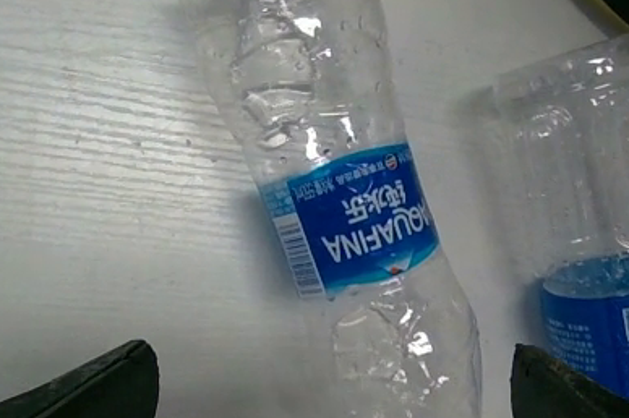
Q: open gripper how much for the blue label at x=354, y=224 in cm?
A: 5.1 cm
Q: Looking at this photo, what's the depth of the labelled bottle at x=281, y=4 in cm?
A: 21.2 cm
